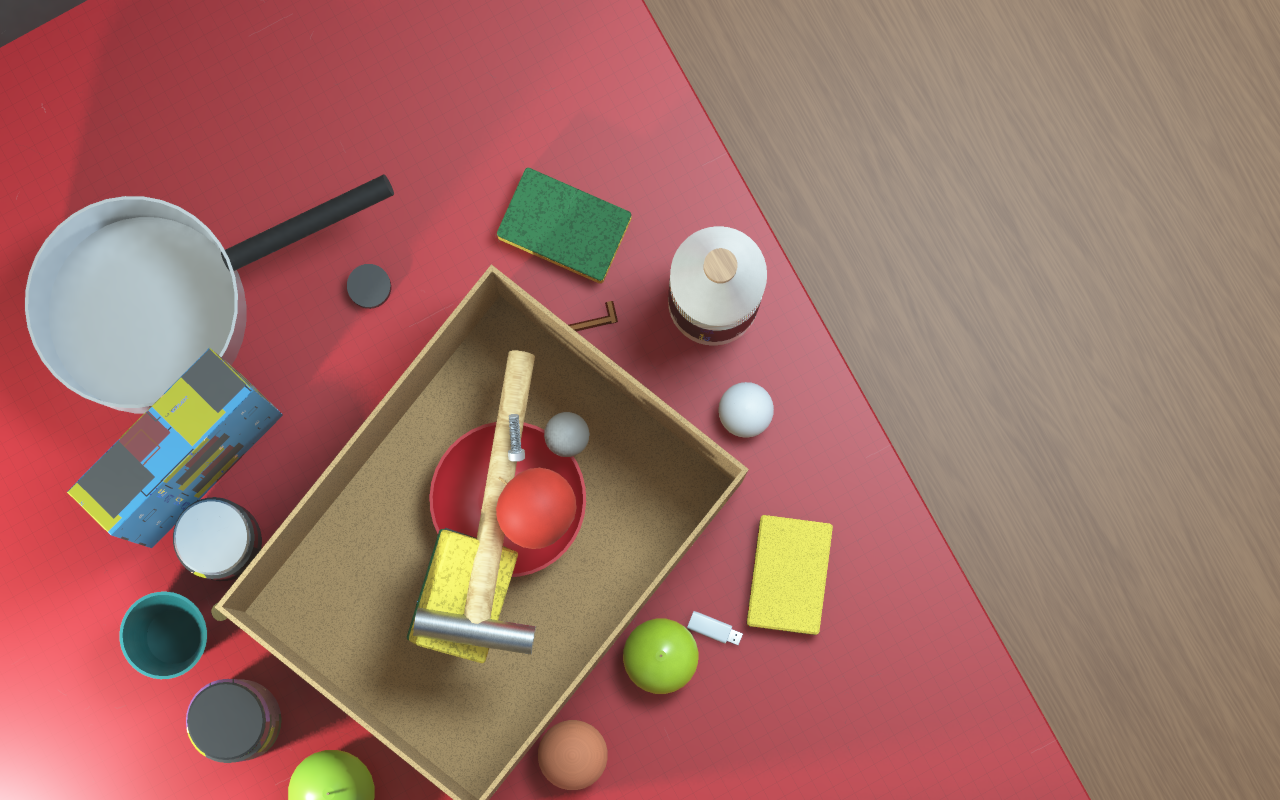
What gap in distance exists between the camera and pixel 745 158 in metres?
4.584

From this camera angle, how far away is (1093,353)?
4.567 m

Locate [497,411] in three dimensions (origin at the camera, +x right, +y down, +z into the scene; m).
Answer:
(-0.137, 0.011, 3.807)

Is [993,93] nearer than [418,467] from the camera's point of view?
No

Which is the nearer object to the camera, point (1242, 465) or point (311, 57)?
point (311, 57)

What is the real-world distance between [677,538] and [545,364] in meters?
0.211

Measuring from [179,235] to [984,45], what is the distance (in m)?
1.176

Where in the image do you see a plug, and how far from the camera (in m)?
[713,628], 3.785 m

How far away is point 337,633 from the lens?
379.0 cm

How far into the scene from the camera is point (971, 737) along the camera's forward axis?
3.787 m

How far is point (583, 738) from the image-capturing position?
372.6cm

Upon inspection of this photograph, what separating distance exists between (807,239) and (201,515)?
1.105 metres

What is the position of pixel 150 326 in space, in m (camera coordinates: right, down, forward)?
(-0.473, -0.071, 3.811)

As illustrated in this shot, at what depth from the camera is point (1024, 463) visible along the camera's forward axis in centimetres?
455.7

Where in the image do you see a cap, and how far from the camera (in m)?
(369, 286), 3.802 m

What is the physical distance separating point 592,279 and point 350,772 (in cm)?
52.7

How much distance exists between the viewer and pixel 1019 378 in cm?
456.5

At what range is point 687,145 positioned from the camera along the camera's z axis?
12.566 ft
